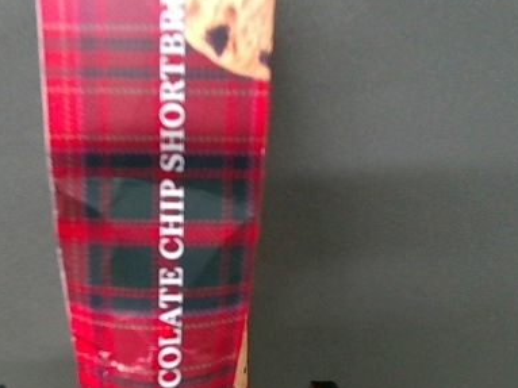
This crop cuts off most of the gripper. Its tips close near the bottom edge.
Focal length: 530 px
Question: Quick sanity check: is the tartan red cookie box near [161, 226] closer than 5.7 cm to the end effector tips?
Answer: no

